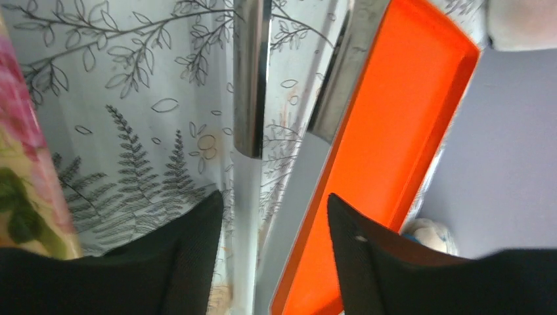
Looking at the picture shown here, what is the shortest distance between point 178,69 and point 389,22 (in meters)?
0.15

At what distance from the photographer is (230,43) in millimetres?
115

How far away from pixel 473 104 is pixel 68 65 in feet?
1.60

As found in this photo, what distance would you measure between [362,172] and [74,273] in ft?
0.75

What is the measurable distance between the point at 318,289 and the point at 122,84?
270 millimetres

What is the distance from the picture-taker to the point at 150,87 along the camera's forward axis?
10.2 centimetres

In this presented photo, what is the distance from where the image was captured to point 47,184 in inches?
3.53

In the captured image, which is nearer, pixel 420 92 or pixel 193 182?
pixel 193 182

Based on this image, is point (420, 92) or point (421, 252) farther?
point (420, 92)

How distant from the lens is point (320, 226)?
0.764 feet

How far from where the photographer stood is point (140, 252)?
0.07 metres

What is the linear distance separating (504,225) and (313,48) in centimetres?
46.0

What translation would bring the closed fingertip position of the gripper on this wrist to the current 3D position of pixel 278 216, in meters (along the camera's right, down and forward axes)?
(0.001, 0.019, 0.041)

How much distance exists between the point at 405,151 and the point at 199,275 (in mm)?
251

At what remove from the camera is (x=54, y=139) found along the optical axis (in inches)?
3.53

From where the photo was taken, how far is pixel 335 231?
12.4 cm

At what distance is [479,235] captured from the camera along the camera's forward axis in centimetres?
45.8

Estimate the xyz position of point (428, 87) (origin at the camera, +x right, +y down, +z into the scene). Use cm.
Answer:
(13.8, -6.8, 26.1)

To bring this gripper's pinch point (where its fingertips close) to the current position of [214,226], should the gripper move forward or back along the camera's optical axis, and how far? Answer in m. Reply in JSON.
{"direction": "back", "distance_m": 0.028}

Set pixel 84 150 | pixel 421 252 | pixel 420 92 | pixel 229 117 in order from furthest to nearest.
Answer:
1. pixel 420 92
2. pixel 229 117
3. pixel 84 150
4. pixel 421 252

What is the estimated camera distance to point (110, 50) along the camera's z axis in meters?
0.09

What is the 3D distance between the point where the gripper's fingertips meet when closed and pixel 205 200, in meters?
0.04

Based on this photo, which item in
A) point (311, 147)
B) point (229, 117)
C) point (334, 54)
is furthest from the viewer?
point (311, 147)

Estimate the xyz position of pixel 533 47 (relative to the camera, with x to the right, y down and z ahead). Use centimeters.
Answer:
(24.8, -11.1, 27.4)

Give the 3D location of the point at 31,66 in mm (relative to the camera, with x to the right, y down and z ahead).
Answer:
(-70, -27, 79)

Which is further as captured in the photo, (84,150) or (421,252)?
(84,150)

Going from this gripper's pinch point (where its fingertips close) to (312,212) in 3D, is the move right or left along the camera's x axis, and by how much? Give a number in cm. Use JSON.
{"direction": "right", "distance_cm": 2.7}
